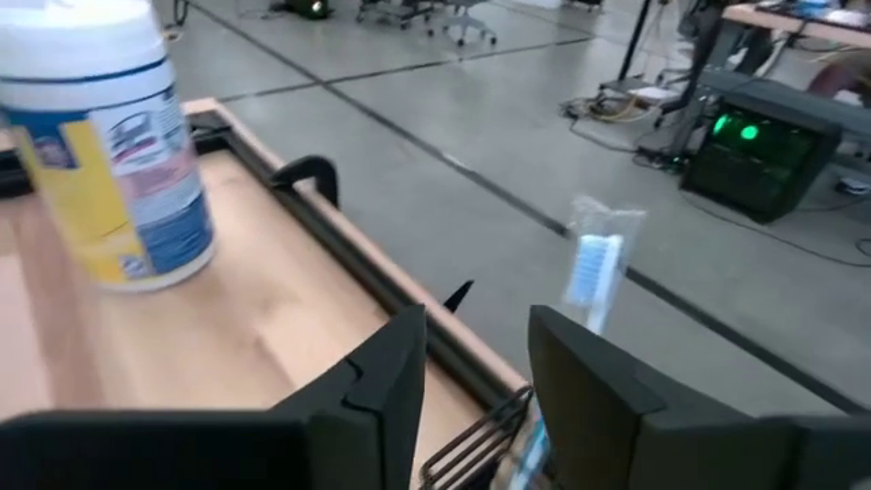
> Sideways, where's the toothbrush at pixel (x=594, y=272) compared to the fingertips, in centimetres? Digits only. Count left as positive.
-5.2
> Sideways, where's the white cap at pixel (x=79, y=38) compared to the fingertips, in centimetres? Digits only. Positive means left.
+22.1
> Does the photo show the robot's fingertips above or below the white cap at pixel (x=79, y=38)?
below
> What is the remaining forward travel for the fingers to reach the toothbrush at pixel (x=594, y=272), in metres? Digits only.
0.064
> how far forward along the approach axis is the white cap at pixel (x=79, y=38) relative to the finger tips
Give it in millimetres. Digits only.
189
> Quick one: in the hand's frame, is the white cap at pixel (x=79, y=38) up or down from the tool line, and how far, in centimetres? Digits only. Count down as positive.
-7.9
